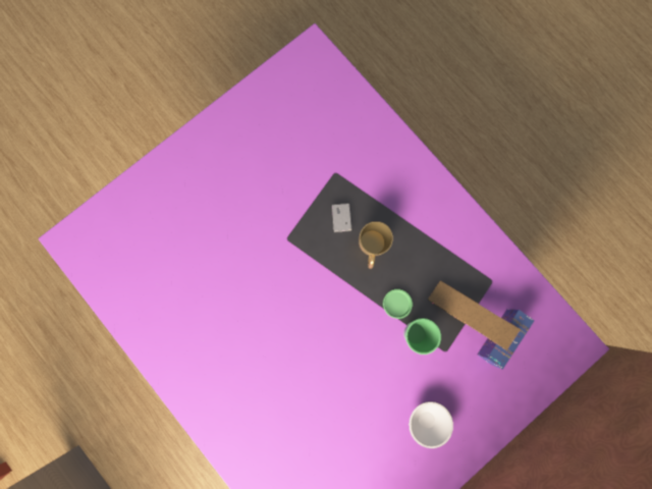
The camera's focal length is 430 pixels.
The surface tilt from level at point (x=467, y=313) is 21°.
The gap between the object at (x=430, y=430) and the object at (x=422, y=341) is 11.4 centimetres.
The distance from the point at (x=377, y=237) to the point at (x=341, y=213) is 10.3 centimetres.
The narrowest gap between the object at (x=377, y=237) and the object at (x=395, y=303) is 7.3 centimetres.
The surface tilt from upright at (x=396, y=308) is 90°.
